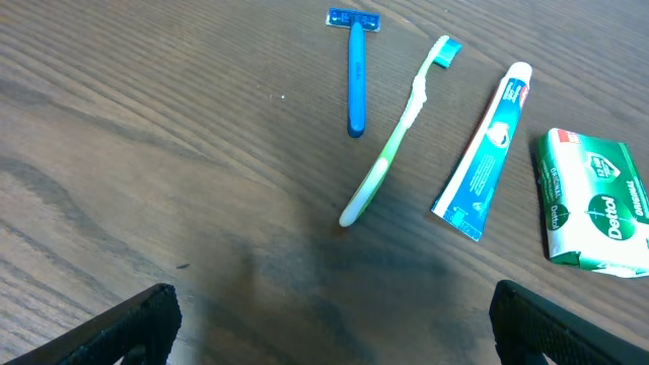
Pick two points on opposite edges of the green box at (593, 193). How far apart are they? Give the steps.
Actual span ≈ 8.6 cm
Opposite edges: (586, 136), (604, 272)
Apparent span = √((604 - 586)² + (272 - 136)²) = 137 px
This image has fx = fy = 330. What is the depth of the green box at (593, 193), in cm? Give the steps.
Depth = focal length · actual span / apparent span = 330 · 8.6 / 137 = 20.7 cm
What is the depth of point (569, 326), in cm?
6.6
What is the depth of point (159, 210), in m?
0.178
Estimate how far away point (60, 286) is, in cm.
15.6
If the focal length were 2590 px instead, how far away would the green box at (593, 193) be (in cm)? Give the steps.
Depth = focal length · actual span / apparent span = 2590 · 8.6 / 137 = 162.6 cm
